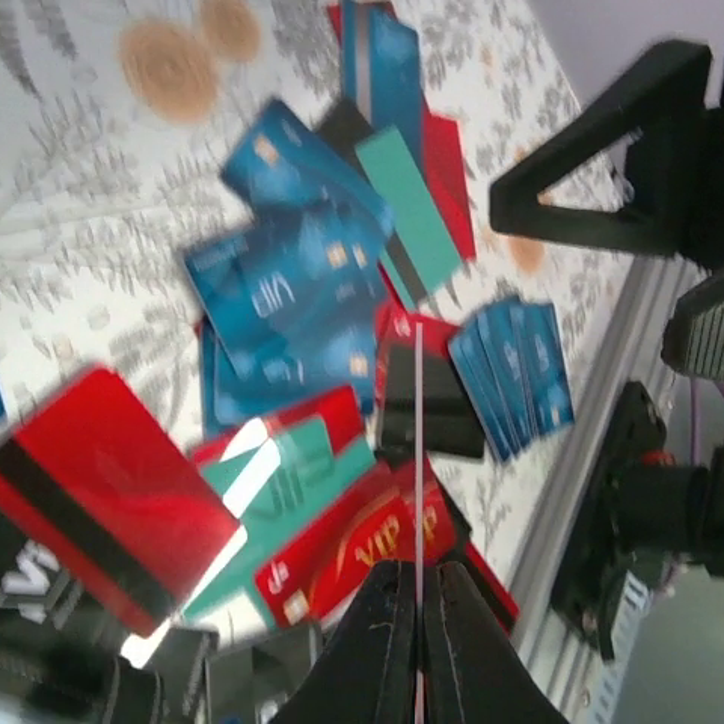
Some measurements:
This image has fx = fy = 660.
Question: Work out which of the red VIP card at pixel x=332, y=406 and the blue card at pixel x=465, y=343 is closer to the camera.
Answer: The red VIP card.

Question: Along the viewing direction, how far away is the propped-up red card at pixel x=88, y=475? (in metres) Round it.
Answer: Approx. 0.22 m.

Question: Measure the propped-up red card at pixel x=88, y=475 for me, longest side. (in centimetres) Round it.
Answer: Approx. 9 cm.

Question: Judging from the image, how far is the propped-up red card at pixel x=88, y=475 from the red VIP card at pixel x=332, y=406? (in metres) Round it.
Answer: Approx. 0.11 m.

